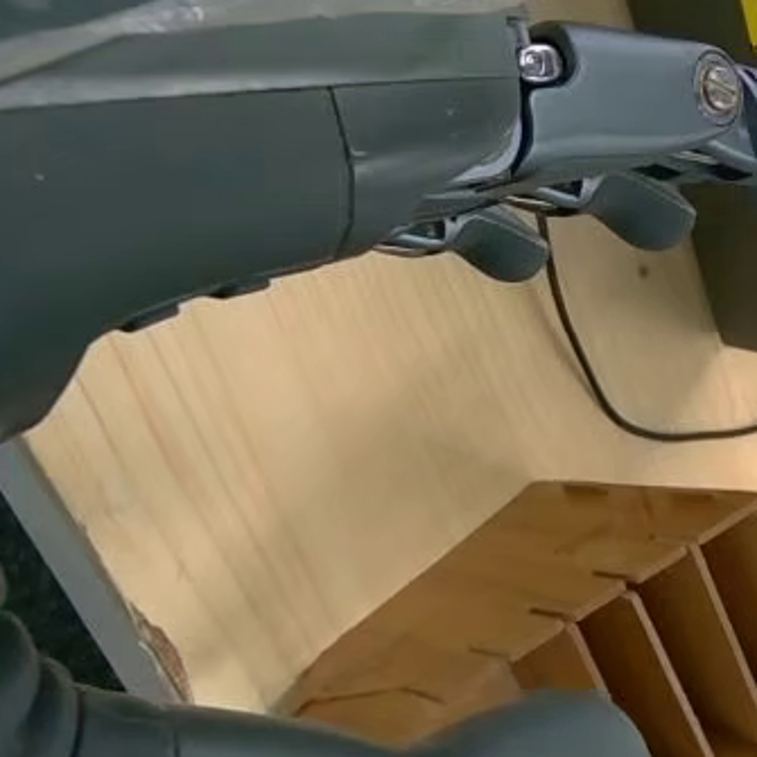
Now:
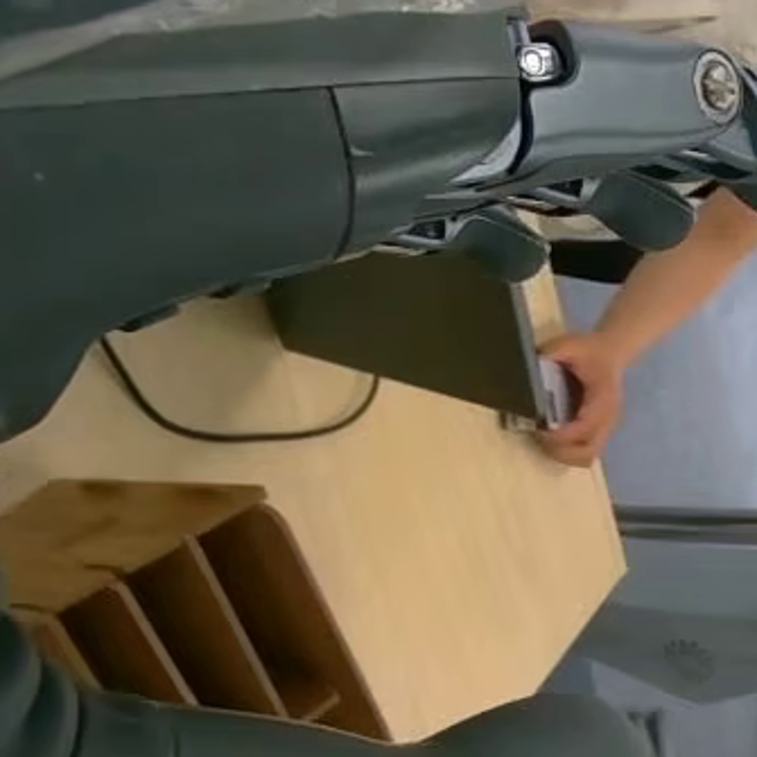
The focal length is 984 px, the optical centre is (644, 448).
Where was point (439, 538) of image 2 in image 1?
out of view
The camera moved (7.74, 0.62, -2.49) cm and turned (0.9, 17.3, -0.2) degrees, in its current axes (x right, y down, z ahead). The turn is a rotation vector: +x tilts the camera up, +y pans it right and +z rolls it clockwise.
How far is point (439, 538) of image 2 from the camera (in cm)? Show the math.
In image 1: out of view, so can't triangulate
Estimated depth ~ 61.9 cm
